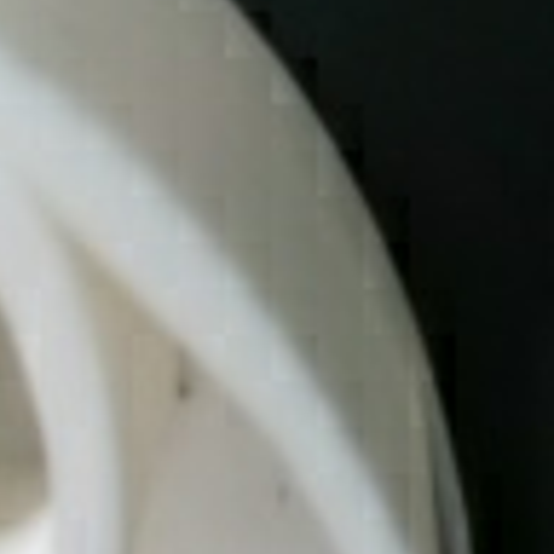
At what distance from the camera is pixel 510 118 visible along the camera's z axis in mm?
80

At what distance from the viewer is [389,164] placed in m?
0.082

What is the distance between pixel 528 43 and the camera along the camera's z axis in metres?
0.079

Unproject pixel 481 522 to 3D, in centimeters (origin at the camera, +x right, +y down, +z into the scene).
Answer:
(2.0, 1.4, 8.7)

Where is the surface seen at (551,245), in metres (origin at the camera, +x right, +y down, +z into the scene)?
(0.025, -0.002, 0.082)

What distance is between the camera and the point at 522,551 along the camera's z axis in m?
0.088

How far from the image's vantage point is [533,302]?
8.3cm

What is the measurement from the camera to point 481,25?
0.079 metres

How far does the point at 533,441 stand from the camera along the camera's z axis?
0.281 ft

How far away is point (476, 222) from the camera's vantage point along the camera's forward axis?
0.082 meters

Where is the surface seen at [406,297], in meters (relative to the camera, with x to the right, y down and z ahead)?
(0.012, 0.001, 0.082)

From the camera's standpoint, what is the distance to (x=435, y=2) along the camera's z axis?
3.12 inches
